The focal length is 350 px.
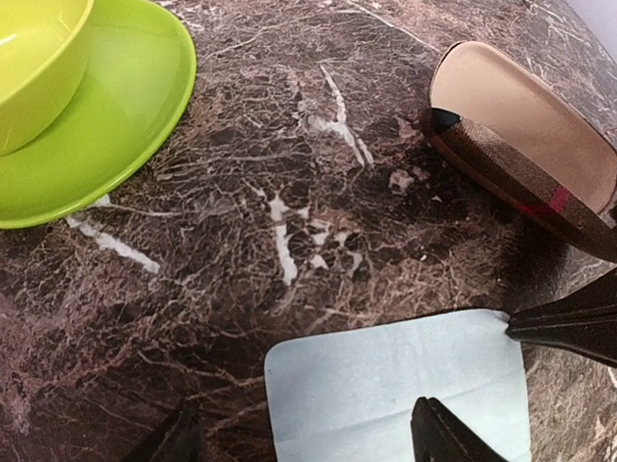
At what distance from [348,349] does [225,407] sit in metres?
0.06

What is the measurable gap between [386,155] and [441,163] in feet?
0.12

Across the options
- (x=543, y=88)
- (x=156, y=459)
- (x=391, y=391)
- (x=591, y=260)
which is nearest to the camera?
(x=156, y=459)

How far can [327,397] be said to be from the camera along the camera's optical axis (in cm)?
13.1

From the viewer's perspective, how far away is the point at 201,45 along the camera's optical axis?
17.7 centimetres

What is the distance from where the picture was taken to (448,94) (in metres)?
0.18

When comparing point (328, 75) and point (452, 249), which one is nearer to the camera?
point (452, 249)

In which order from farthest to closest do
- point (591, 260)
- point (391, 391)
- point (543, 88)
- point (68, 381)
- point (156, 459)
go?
point (591, 260) → point (543, 88) → point (391, 391) → point (68, 381) → point (156, 459)

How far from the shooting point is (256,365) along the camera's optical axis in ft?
0.42

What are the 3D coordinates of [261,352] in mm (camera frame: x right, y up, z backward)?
(-18, -48, -132)

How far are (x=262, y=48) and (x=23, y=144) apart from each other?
139 mm

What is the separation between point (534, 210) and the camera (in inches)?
6.00

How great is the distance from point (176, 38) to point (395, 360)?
0.19 m

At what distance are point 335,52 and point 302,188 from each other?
0.332ft

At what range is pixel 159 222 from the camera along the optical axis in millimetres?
139

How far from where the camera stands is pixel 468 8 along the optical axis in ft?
0.91

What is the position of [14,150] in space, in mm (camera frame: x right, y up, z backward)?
(-138, 38, -122)

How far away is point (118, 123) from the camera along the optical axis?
14.2 centimetres

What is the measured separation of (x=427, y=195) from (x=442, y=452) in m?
0.14

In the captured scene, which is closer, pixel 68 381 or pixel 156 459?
pixel 156 459

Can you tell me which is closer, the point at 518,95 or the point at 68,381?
the point at 68,381

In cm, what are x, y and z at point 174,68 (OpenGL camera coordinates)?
(-6.5, 7.9, -15.0)

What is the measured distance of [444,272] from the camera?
16.4 centimetres
